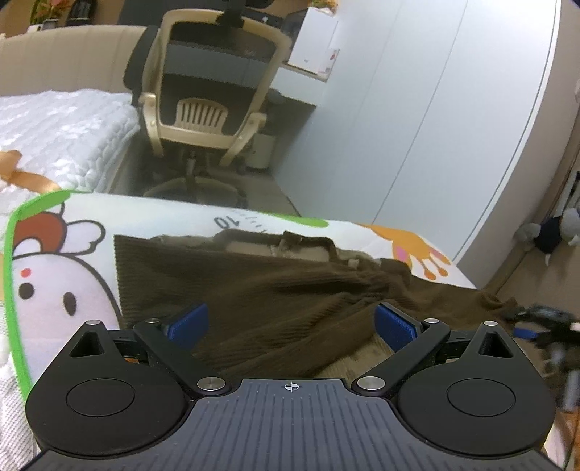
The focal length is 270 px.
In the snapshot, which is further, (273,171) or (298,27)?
(273,171)

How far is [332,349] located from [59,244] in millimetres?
260

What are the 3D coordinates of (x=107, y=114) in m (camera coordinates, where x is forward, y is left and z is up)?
(0.597, 0.548, 0.371)

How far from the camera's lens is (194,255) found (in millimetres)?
219

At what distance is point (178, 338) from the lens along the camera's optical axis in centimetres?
9.6

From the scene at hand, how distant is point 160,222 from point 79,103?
2.780ft

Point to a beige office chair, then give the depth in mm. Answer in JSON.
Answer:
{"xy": [210, 94], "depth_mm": 868}

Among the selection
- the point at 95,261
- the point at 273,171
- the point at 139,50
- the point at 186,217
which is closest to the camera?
the point at 95,261

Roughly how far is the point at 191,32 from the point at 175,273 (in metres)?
0.892

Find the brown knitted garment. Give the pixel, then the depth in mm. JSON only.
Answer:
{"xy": [290, 289], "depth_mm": 241}

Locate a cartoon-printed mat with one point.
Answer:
(58, 289)

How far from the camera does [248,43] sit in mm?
735

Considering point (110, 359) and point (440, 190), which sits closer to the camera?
point (110, 359)

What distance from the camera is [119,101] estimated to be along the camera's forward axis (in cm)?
74.1

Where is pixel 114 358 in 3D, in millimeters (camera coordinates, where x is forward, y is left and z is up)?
(61, 53, -35)

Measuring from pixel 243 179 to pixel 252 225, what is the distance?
1.501 meters

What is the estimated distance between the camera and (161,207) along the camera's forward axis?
11.12 inches

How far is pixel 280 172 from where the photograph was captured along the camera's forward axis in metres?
1.826

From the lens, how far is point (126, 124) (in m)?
0.623

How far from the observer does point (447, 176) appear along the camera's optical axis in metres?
0.748
